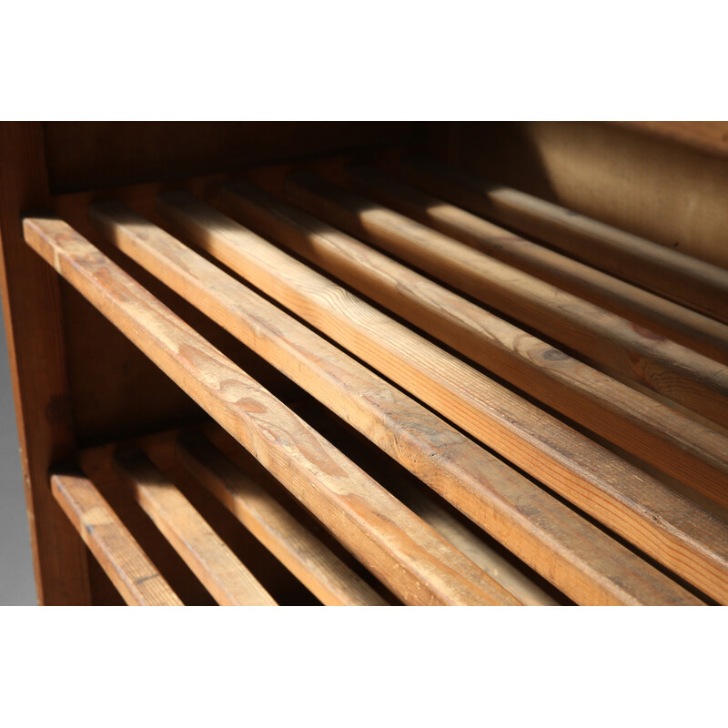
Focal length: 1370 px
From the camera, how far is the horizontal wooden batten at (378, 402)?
About 98.4 centimetres from the camera.
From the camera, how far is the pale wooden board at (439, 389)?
About 101.2 centimetres from the camera.
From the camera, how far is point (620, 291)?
About 124.8 centimetres from the camera.
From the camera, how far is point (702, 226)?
About 135.5 centimetres from the camera.
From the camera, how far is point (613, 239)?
About 133.7 centimetres from the camera.
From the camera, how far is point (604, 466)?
About 90.4 centimetres from the camera.
